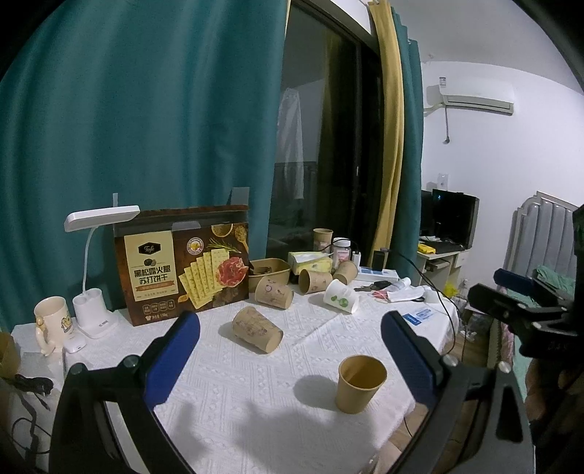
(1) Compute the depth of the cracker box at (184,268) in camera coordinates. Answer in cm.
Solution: 47.4 cm
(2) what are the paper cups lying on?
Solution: They're on a long white tabletop.
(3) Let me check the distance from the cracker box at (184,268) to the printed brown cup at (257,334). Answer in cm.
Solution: 22.8 cm
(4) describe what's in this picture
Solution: A view between dark gripper fingers of a table with several brown paper cups, most tipped over and one upright, plus a large printed food box, a desk lamp and assorted clutter in a room with tall curtains.
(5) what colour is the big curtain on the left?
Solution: It's teal.
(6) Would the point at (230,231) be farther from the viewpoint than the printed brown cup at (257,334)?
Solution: yep
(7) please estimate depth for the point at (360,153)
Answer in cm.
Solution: 121.1 cm
